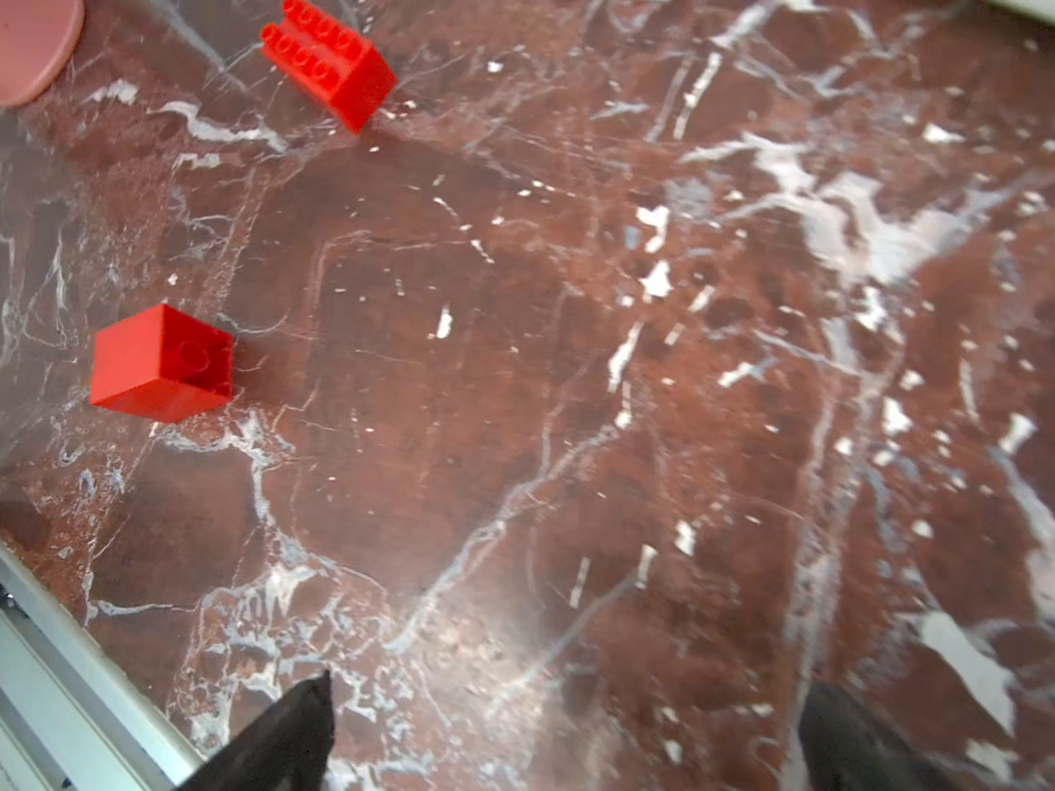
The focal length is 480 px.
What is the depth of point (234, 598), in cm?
19.2
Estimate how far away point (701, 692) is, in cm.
13.7
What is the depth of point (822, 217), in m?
0.155
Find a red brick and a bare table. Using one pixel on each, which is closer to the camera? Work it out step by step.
Red brick: pixel (160, 364), depth ≈ 18.8 cm
Bare table: pixel (707, 370), depth ≈ 15.5 cm
Comparison: 15.5 < 18.8
Closer: bare table
